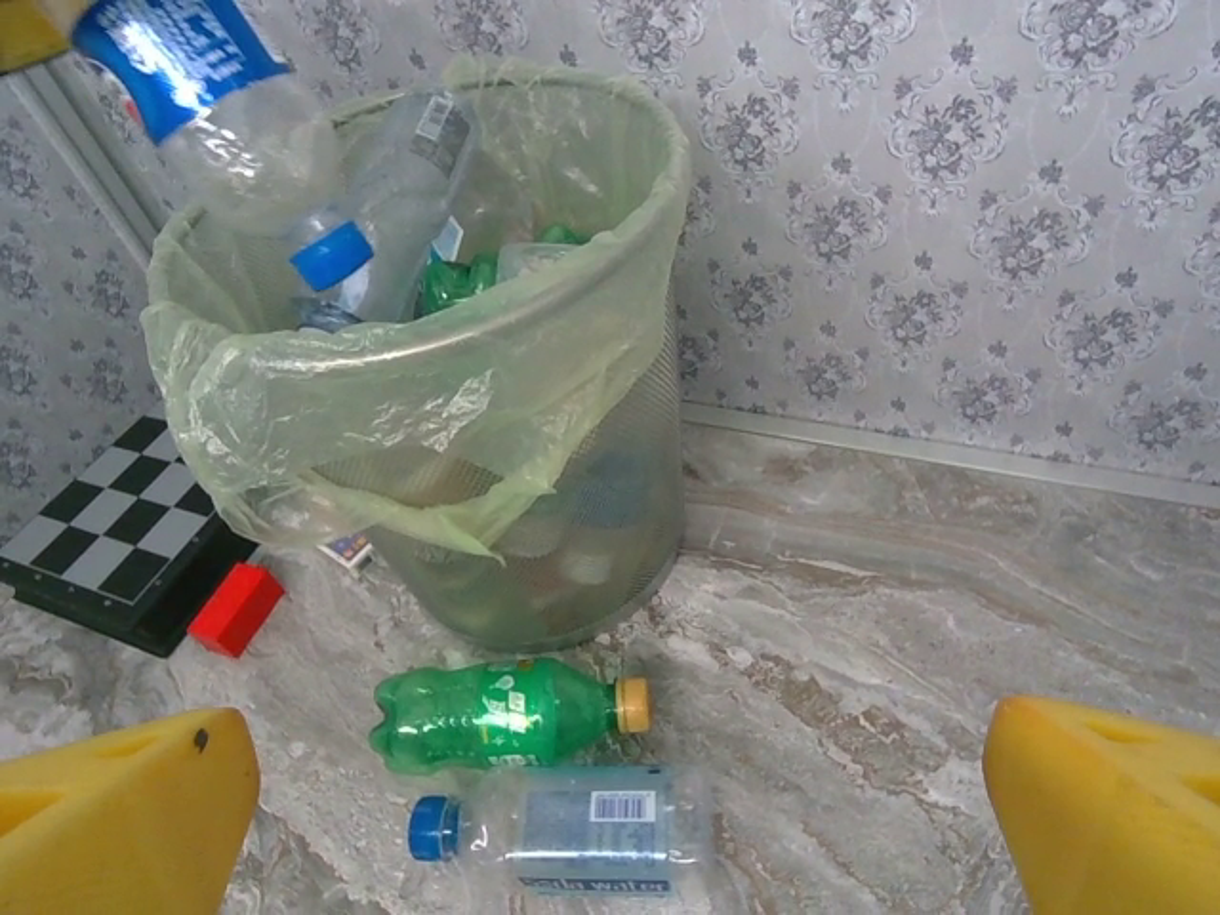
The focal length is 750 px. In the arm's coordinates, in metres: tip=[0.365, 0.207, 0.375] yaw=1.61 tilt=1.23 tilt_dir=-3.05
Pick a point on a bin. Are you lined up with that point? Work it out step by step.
Bin: pixel (574, 496)
Where the gripper would land if lowered straight down: below the image
Offset right in the image ≈ -0.050 m
Offset up in the image ≈ 0.214 m
Image right, in the arm's axes = (cos(yaw), sin(yaw)) = (cos(1.61), sin(1.61)) = (-0.039, 0.999)
Image up, in the arm's axes = (-sin(yaw), cos(yaw)) = (-0.999, -0.039)
Move = offset right × image right + offset up × image up = -0.050 × (-0.039, 0.999) + 0.214 × (-0.999, -0.039) = (-0.212, -0.058) m
New position = tip + move = (0.365, 0.207) + (-0.212, -0.058) = (0.153, 0.149) m
Distance to move = √((-0.212)² + (-0.058)²) = 0.220 m
Lined up (within 0.02 m)? 0.220 ≥ 0.02, so no
